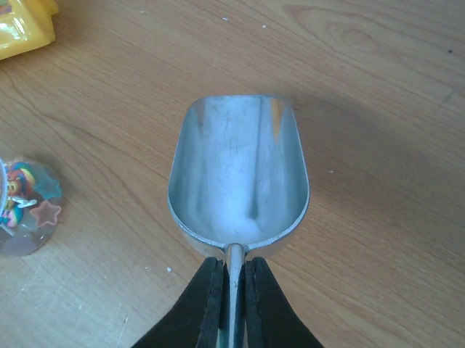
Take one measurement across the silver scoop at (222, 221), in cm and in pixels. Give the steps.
Physical span ≈ 5.1 cm
Opposite edges: (176, 221), (300, 221)
Span in pixels = 300 - 176 = 124 px
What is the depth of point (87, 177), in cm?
23.3
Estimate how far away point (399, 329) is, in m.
0.177
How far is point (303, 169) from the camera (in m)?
0.136
